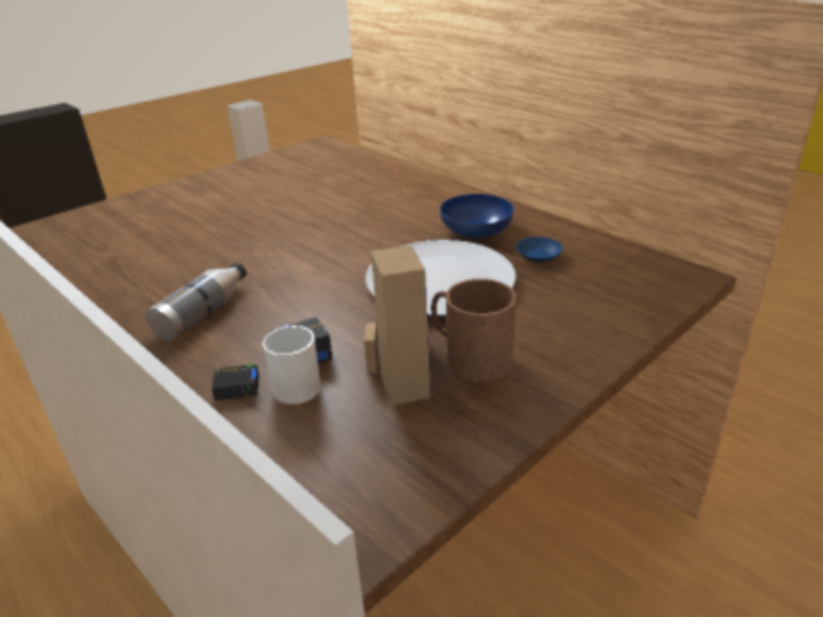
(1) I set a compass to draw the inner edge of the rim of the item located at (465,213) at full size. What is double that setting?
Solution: 147 millimeters
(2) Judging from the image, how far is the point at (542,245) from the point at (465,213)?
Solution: 205 millimeters
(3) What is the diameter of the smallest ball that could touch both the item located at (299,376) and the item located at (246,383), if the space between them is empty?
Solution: 22 millimeters
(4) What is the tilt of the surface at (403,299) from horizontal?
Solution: 90 deg
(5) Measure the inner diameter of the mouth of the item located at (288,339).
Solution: 64 millimeters
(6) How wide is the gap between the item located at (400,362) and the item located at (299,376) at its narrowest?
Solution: 87 millimeters
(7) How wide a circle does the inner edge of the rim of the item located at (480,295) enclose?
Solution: 91 millimeters
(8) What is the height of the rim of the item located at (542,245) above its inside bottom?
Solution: 18 millimeters
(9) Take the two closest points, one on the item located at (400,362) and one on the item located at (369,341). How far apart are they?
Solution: 11 millimeters
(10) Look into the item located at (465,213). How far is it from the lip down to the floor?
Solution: 48 millimeters
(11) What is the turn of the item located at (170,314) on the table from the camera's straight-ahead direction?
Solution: 28 deg
